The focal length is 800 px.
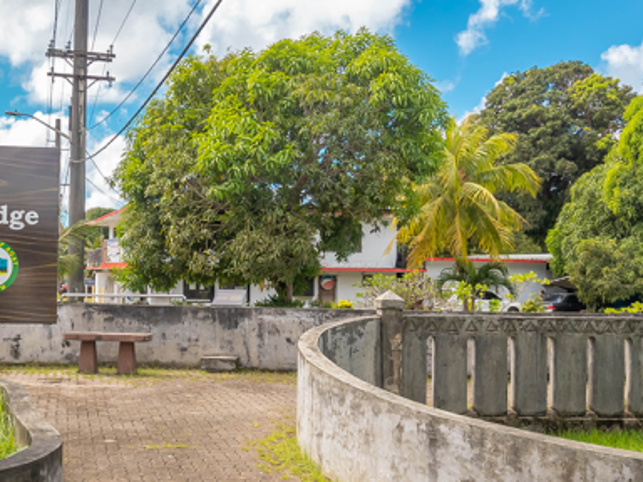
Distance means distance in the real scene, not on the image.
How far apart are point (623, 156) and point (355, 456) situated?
77.7ft

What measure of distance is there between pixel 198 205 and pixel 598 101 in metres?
31.9

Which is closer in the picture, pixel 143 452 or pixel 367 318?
pixel 143 452

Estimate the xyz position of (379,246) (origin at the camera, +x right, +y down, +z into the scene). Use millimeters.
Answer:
(2392, 273, 36443)

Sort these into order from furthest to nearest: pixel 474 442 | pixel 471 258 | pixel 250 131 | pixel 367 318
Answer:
1. pixel 471 258
2. pixel 250 131
3. pixel 367 318
4. pixel 474 442

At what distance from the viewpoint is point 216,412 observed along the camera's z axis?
32.2 feet

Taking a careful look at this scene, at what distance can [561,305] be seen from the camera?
3641 centimetres

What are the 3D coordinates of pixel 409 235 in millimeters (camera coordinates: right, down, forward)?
(3011, -198, 29718)

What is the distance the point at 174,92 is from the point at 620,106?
31.0 meters

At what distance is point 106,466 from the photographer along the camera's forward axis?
6882mm

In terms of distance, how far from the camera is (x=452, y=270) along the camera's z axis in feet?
105

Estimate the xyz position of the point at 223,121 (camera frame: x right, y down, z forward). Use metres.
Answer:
(-1.96, -2.33, 15.63)

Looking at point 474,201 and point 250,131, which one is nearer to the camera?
point 250,131

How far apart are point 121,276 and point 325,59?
22.0 ft

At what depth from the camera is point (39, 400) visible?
10.0 metres

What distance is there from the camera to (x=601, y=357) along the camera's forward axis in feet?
31.3

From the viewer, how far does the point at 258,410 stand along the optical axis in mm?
10018

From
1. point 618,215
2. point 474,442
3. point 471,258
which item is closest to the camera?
point 474,442

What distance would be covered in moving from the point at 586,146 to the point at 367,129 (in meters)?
29.0

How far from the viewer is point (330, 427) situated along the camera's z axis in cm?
668

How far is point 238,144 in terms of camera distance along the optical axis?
50.0 ft

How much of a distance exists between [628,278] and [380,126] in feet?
39.6

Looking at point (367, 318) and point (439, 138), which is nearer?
point (367, 318)
